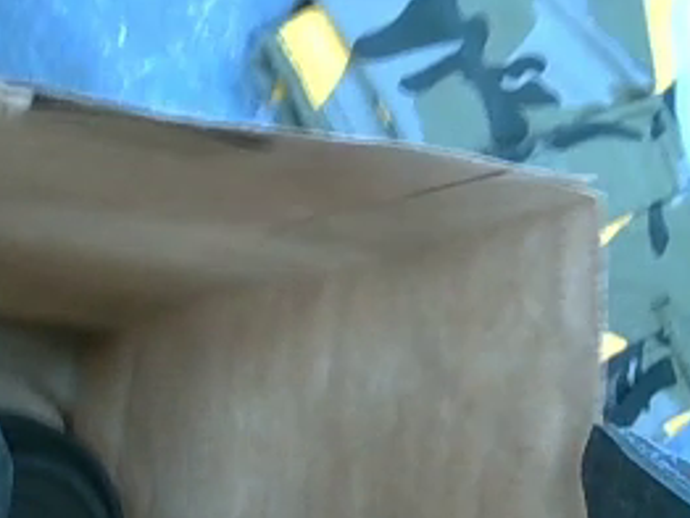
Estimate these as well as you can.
Which is farther from the spot the photo was taken from, point (472, 248) or point (43, 516)?
A) point (43, 516)
B) point (472, 248)
Answer: A
In this picture, how far from the camera is point (138, 185)?
A) 8 inches
B) 17 inches
Answer: A
Can you tell me whether point (528, 203) or point (654, 356) is closer to the camera?
A) point (528, 203)
B) point (654, 356)
Answer: A
Give the 3D distance separating point (19, 314) and point (138, 185).
A) 2 inches
B) 4 inches
C) 7 inches
Answer: C
I want to know how far point (528, 203) is from point (43, 516).
A) 4 inches
B) 7 inches
C) 2 inches
Answer: B
Give me the depth of point (40, 358).
A) 28 inches
B) 16 inches
Answer: B
Checking: how far is point (19, 314) from my camera right now?
A) 32 inches
B) 7 inches
C) 15 inches
Answer: C
Give an estimate of the distance between point (472, 248) and point (654, 356).
A) 9 inches
B) 22 inches
C) 14 inches
Answer: C
